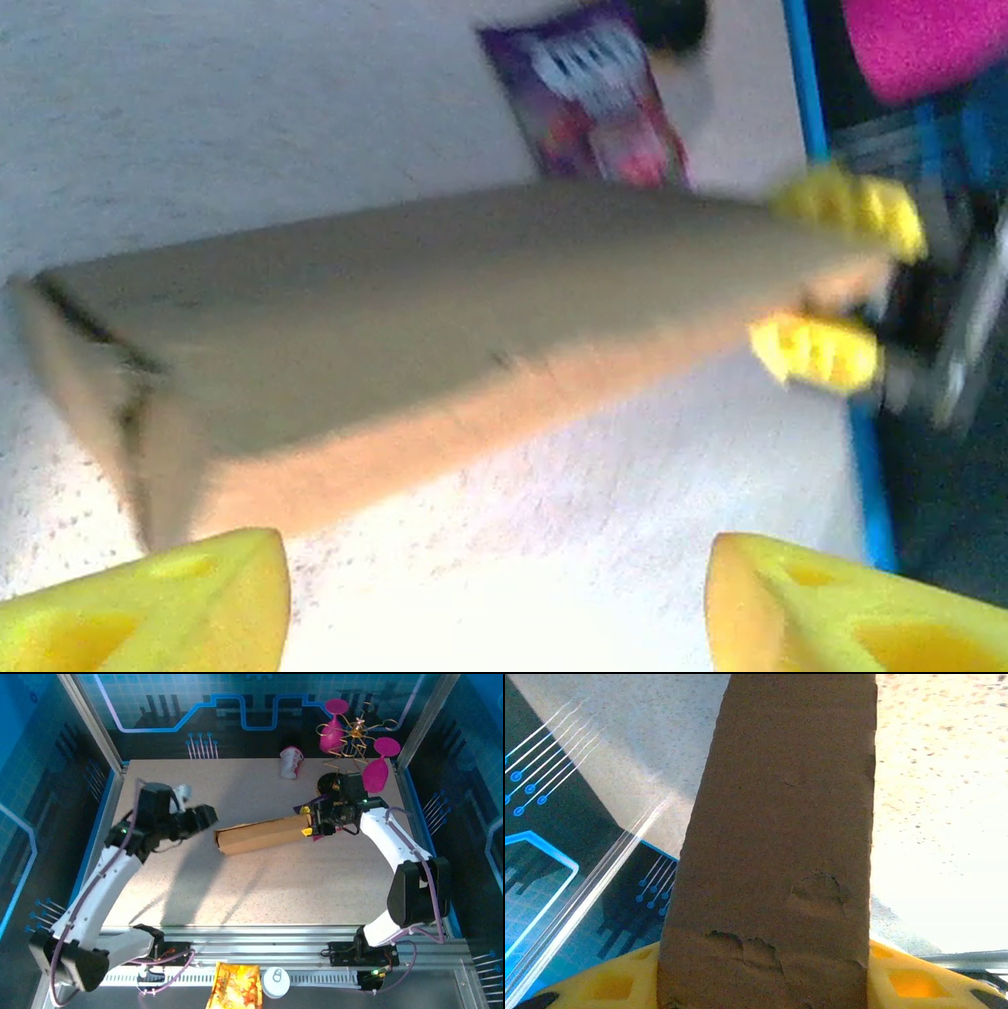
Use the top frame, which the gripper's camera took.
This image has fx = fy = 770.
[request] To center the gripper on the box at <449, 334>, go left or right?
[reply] left
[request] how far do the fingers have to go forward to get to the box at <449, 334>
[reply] 4.1 inches
